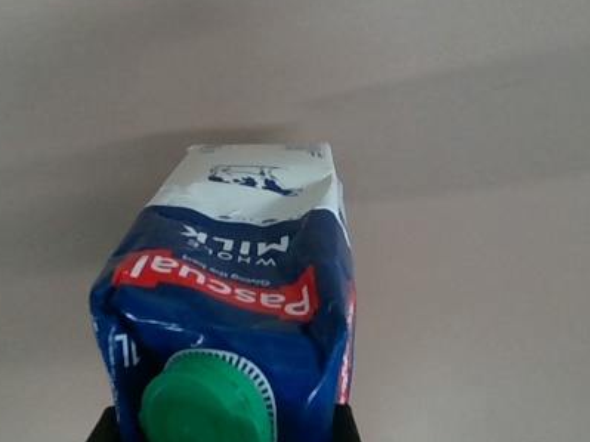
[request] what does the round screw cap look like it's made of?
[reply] it looks like it's made of plastic.
[request] How much distance separates the camera from the green cap seen at (x=207, y=426) (cm)? A rough figure will do. Number only.
[reply] 12
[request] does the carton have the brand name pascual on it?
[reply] yes, pascual is printed on a red banner on the carton.
[request] Relative to the camera, is the surface at (x=150, y=343) farther off than the surface at (x=306, y=71)? Return a boolean.
[reply] false
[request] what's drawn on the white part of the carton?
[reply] there's a dark blue drawing of a cow on it.
